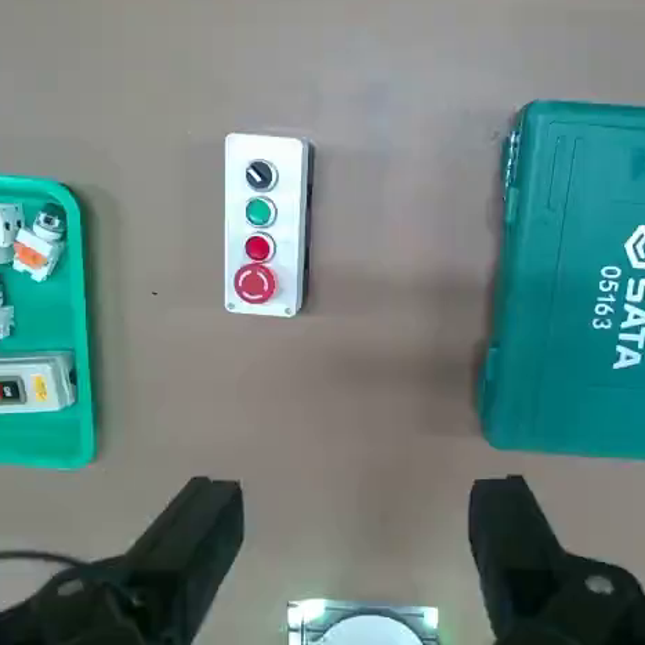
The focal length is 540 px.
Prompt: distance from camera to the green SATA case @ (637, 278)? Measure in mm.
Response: around 505 millimetres

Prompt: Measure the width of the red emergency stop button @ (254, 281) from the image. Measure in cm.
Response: around 3.9 centimetres

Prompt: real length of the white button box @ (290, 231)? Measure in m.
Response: around 0.167 metres

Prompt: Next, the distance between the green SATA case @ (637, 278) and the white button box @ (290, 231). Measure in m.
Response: around 0.331 metres

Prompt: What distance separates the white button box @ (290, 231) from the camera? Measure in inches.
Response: around 19.9 inches

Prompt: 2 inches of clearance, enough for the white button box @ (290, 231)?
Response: no

